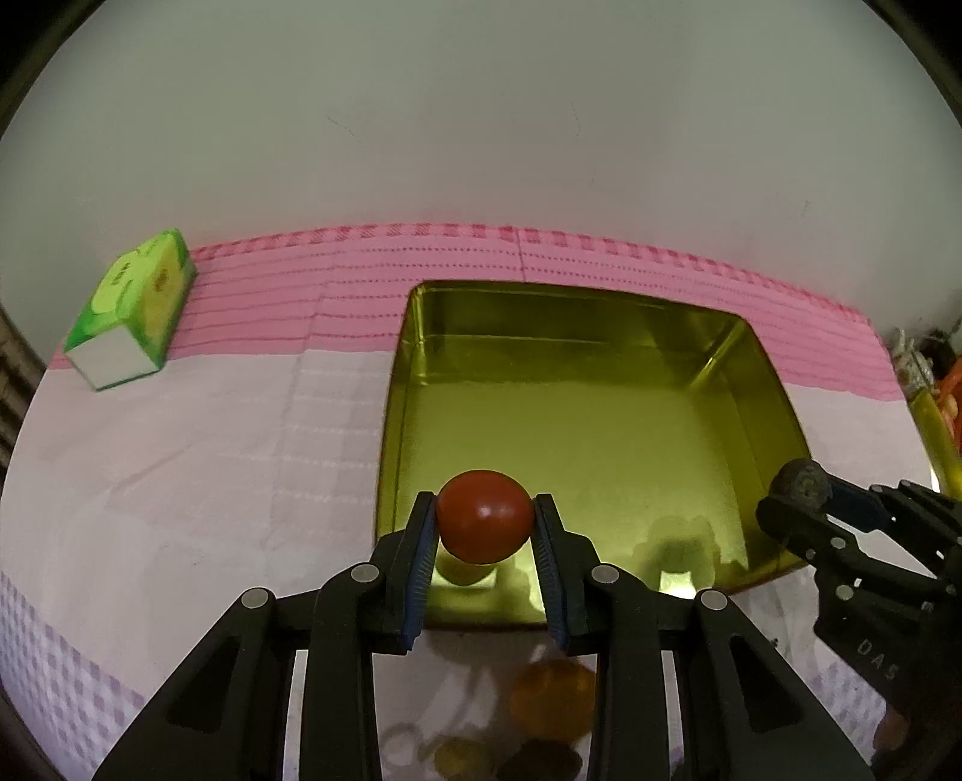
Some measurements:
Hey, how wide's the red tomato at (486, 513)? Report lengths in cm. Digits only.
=> 2.9
i need the depth for the red tomato at (486, 513)
Report lengths in cm. Digits only.
=> 10.5
Checking: how far is the gold tin at (649, 413) from the red tomato at (486, 513)? Report lengths in cm. Digits only.
=> 16.0
